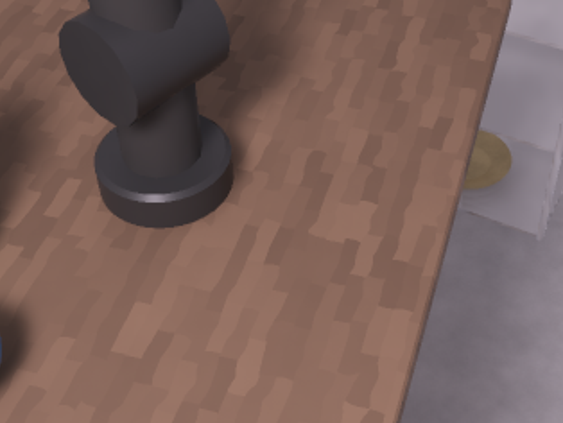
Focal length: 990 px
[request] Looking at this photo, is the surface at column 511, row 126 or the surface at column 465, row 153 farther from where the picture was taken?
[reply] The surface at column 511, row 126
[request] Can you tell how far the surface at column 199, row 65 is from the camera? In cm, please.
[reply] 67 centimetres
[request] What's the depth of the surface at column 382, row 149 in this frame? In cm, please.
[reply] 79 centimetres
